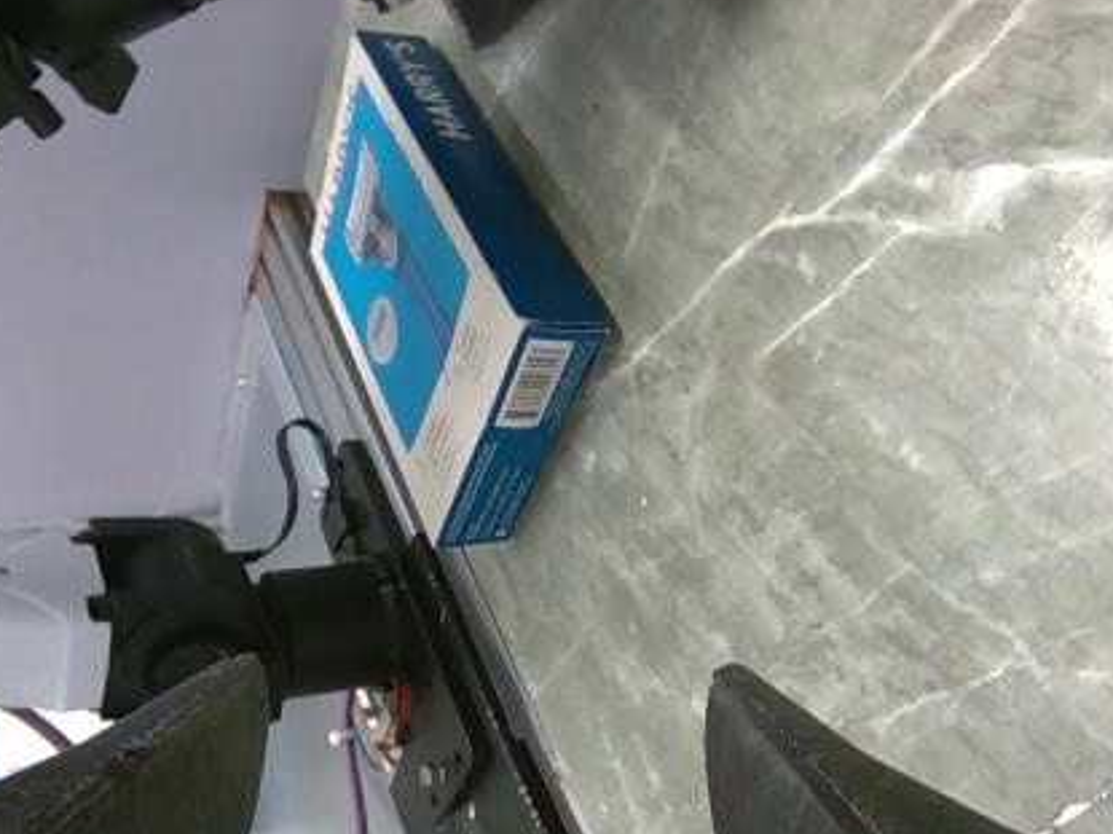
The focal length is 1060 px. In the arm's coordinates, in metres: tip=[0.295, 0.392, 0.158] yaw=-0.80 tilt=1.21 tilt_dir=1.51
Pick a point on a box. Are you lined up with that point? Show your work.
Box: at (476, 328)
Spot straight below the gripper: (1097, 604)
Offset right in the picture ≈ -0.202 m
Offset up in the picture ≈ 0.071 m
Picture right, in the arm's axes = (cos(yaw), sin(yaw)) = (cos(-0.80), sin(-0.80)) = (0.697, -0.717)
Picture up, in the arm's axes = (-sin(yaw), cos(yaw)) = (0.717, 0.697)
Move = offset right · picture right + offset up · picture up = -0.202 · (0.697, -0.717) + 0.071 · (0.717, 0.697) = (-0.090, 0.194) m
New position = tip + move = (0.295, 0.392) + (-0.090, 0.194) = (0.205, 0.586) m
Length of the move = √((-0.090)² + 0.194²) = 0.214 m
Lined up (within 0.02 m)? 0.214 ≥ 0.02, so no
